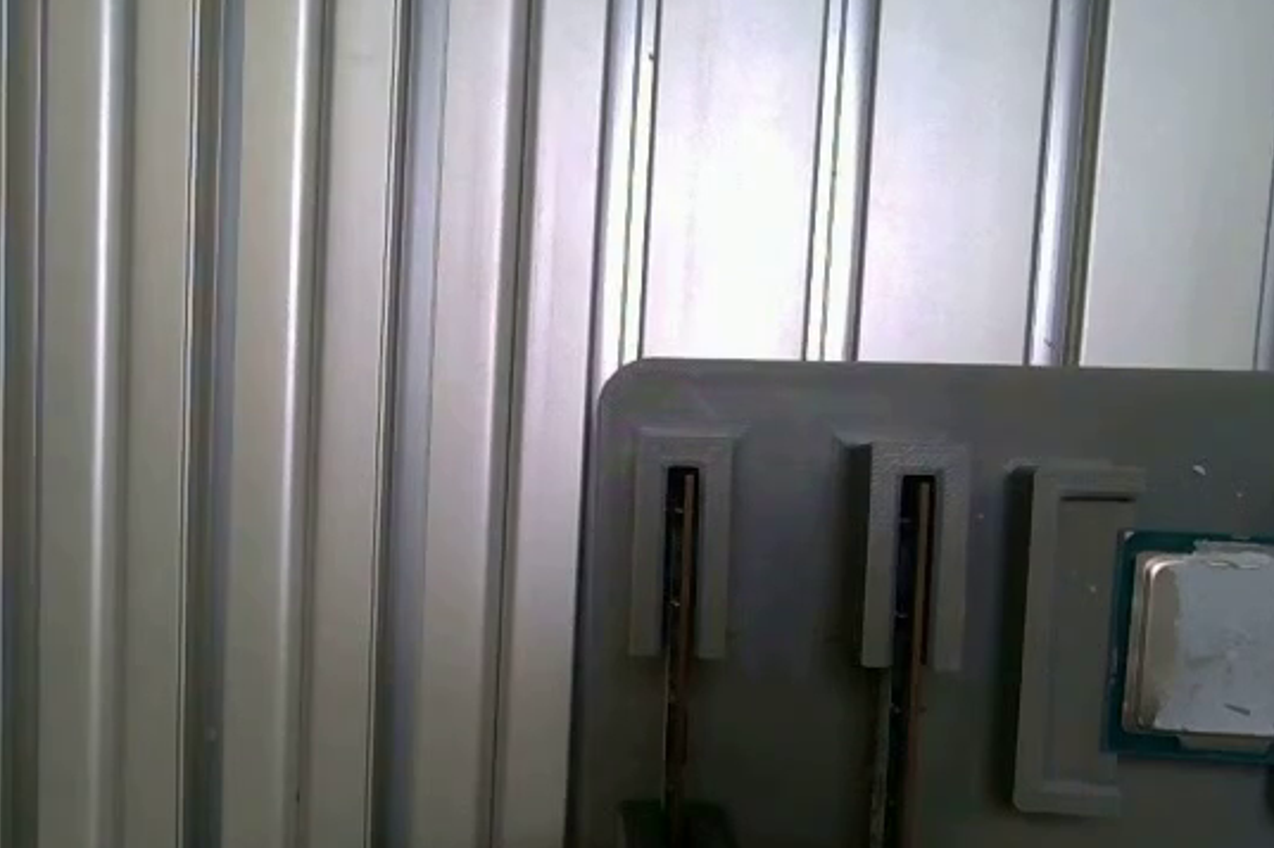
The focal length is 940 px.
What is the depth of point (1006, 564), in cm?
16.0
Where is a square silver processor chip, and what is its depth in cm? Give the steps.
Position in the image: (1234, 625)
Edges: (1225, 742), (1243, 545)
Size in pixels = sqrt((1243 - 1225)^2 + (742 - 545)^2) = 198 px
True size: about 3.2 cm
Distance from the camera = focal length * true size / size in pixels = 940 * 3.2 / 198 = 15.2 cm
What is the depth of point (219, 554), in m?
0.185
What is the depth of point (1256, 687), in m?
0.149
